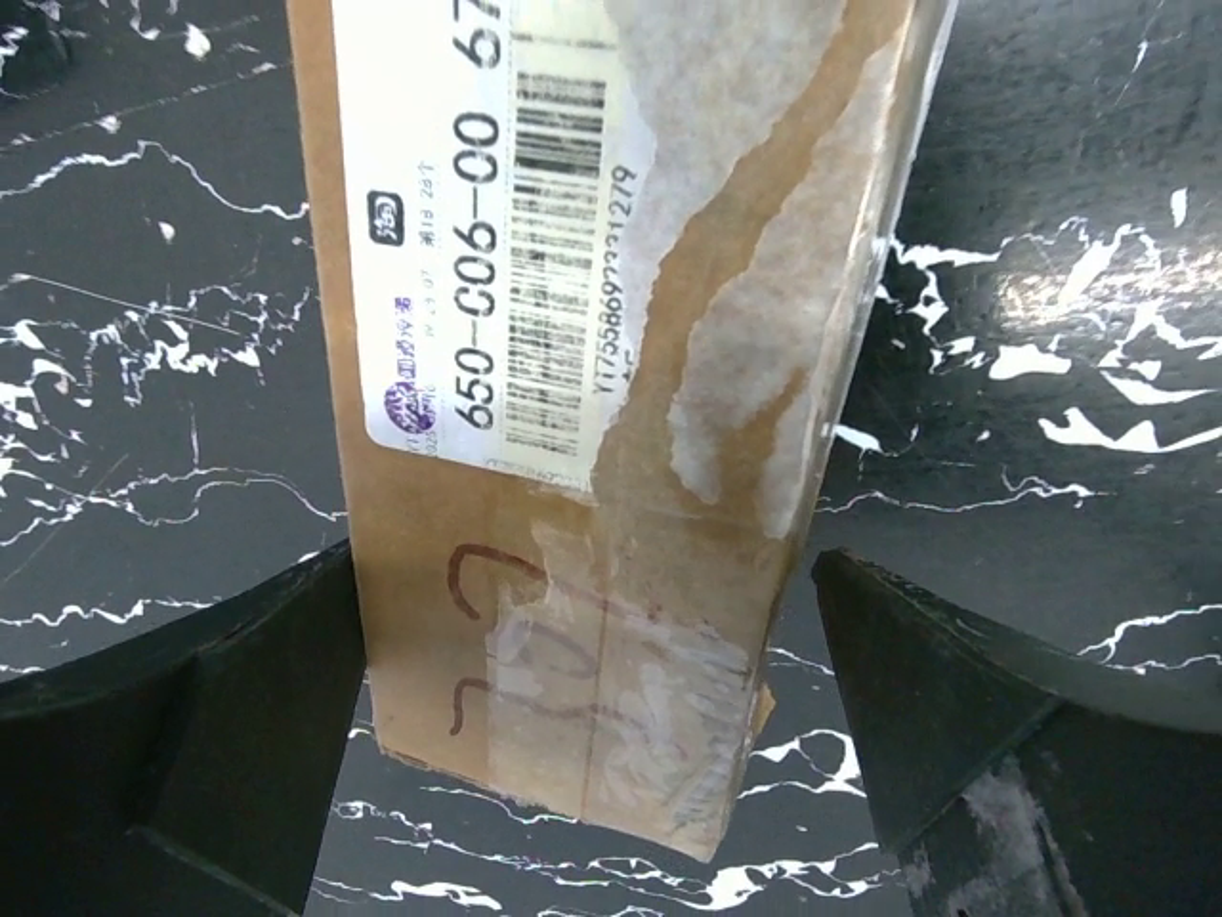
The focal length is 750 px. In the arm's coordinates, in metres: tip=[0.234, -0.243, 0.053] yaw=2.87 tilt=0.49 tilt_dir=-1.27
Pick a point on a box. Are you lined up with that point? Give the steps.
Box: pixel (604, 218)
Going straight down, the gripper lands at: (604, 562)
Error right in the picture: about 0.009 m
Error up in the picture: about 0.071 m
Picture right, in the arm's axes = (cos(yaw), sin(yaw)) = (cos(2.87), sin(2.87)) = (-0.963, 0.268)
Picture up, in the arm's axes = (-sin(yaw), cos(yaw)) = (-0.268, -0.963)
Move = error right * picture right + error up * picture up = 0.009 * (-0.963, 0.268) + 0.071 * (-0.268, -0.963) = (-0.028, -0.066) m
Goal = tip + move = (0.234, -0.243) + (-0.028, -0.066) = (0.206, -0.309) m
Length of the move = sqrt((-0.028)^2 + (-0.066)^2) = 0.072 m
Lined up (within 0.02 m)? 0.072 >= 0.02, so no
